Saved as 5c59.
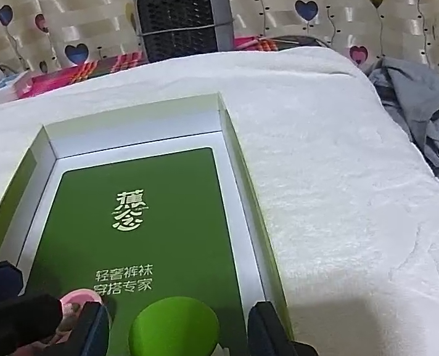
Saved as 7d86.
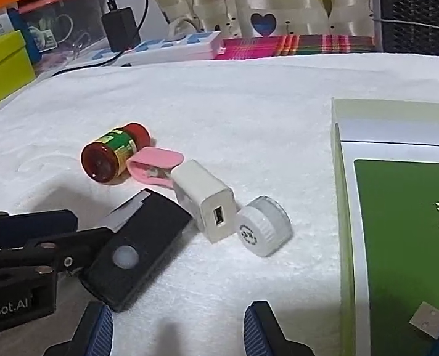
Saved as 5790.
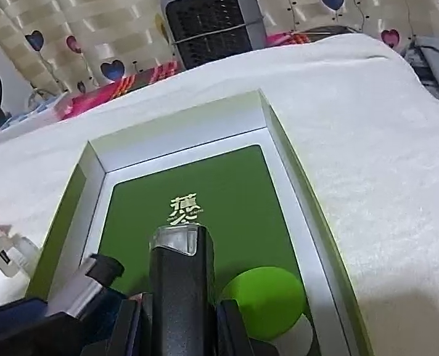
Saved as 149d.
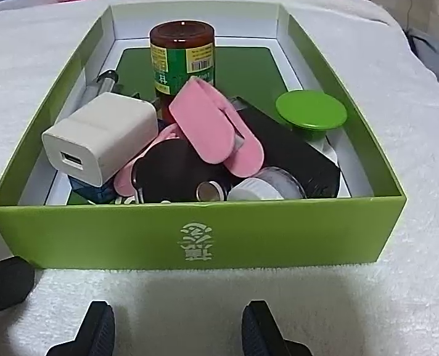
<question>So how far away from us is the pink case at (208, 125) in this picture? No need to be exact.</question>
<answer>It's roughly 15 centimetres from the lens.</answer>
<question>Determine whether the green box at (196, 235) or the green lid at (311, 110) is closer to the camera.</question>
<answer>The closer one is the green box.</answer>
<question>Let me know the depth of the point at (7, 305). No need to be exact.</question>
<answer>Roughly 12 centimetres.</answer>
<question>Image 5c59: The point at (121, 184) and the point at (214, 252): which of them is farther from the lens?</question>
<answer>The farther one is the point at (121, 184).</answer>
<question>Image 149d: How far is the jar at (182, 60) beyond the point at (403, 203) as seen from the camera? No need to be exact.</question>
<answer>5 centimetres farther.</answer>
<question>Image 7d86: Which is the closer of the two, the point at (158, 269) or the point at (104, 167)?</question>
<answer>It's the point at (158, 269).</answer>
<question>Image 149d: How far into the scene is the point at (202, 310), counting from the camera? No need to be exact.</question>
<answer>The depth is 13 centimetres.</answer>
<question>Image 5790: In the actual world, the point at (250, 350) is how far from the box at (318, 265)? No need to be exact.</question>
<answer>Around 9 centimetres.</answer>
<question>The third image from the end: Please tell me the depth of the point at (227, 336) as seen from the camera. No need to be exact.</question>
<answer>About 16 centimetres from the camera.</answer>
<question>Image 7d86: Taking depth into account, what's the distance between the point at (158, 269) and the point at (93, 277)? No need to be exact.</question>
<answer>Close to 4 centimetres.</answer>
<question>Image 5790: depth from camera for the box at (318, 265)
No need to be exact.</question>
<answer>The camera is 17 centimetres from the box at (318, 265).</answer>
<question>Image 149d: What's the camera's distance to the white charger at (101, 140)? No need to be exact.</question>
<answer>I'd estimate 14 centimetres.</answer>
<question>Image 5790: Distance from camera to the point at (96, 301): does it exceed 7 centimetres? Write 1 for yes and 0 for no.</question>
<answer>1</answer>
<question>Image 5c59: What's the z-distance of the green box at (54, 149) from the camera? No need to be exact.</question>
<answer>Looks like 29 centimetres.</answer>
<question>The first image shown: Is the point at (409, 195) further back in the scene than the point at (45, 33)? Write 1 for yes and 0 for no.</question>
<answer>0</answer>
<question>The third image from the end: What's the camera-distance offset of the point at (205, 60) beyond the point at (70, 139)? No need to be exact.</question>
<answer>The point at (205, 60) is 13 centimetres farther back.</answer>
